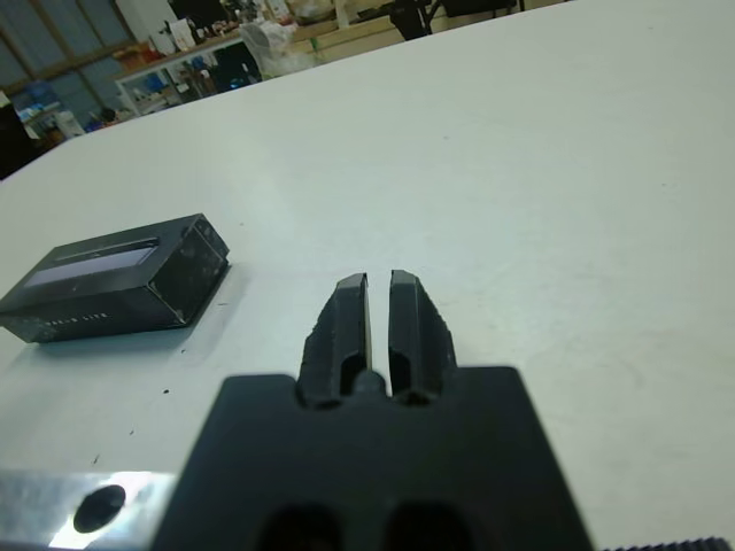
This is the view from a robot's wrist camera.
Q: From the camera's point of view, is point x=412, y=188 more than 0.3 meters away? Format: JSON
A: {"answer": false}
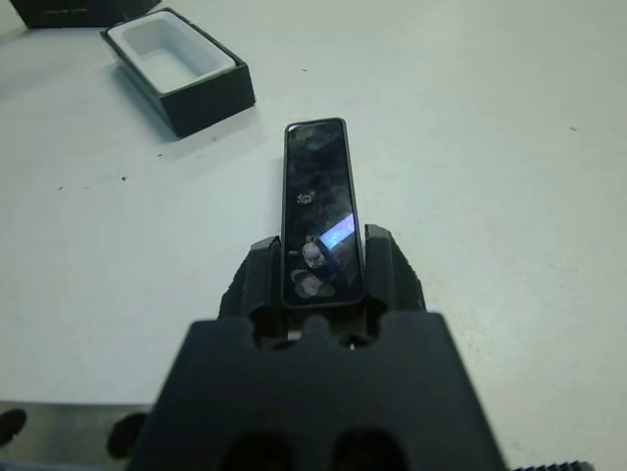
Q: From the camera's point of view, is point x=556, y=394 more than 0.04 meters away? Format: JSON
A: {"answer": true}
